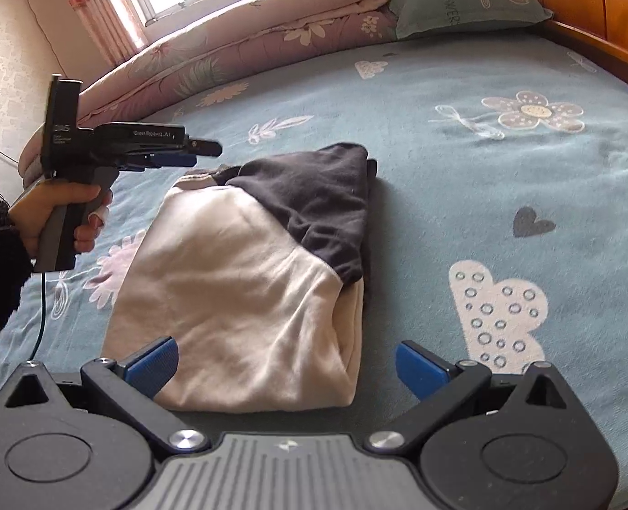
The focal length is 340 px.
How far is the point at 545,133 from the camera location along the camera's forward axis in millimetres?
338

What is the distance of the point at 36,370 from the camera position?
0.202 feet

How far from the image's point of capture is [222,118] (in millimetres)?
663

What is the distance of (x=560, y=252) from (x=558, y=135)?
0.210 metres

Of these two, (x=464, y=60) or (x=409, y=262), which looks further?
(x=464, y=60)

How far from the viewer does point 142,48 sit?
1.996 meters

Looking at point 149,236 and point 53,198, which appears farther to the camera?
point 149,236

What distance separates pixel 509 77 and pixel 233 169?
20.13 inches

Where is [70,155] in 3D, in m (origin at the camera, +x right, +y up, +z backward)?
(-0.223, 0.094, -0.245)

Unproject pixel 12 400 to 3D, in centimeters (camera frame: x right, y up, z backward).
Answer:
(-6.9, -3.4, -4.9)

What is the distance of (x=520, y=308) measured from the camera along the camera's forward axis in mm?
209

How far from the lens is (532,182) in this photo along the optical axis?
0.285 meters

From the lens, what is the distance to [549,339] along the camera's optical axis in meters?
0.186

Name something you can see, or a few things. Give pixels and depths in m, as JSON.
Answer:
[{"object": "green pillow", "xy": [459, 0], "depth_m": 0.609}]

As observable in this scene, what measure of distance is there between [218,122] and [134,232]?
0.333 meters

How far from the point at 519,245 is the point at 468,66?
19.27 inches

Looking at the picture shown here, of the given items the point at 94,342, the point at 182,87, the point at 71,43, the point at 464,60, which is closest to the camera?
the point at 94,342

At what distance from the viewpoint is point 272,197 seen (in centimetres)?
30.6
